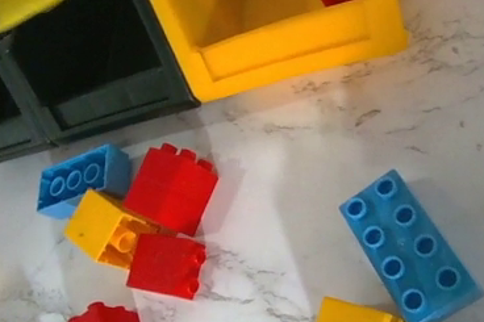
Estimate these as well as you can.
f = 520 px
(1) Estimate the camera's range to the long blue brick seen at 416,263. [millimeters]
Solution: around 212 mm
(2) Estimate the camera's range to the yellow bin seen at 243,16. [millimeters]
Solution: around 335 mm
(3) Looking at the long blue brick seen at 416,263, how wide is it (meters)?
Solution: around 0.030 m
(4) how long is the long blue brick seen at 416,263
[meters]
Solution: around 0.064 m
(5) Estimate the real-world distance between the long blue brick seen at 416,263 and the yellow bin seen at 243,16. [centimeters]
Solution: around 20.3 cm
